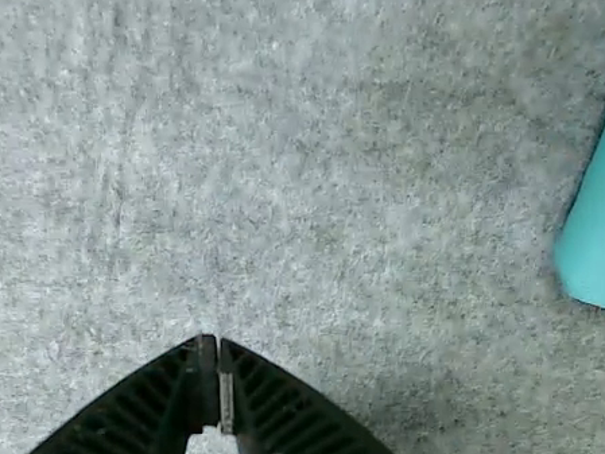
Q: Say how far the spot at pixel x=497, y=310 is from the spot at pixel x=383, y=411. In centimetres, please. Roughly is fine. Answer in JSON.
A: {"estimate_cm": 6}
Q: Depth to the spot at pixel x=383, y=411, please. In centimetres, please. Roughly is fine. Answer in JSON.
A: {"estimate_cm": 23}
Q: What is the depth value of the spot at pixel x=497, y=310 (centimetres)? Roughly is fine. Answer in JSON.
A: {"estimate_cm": 22}
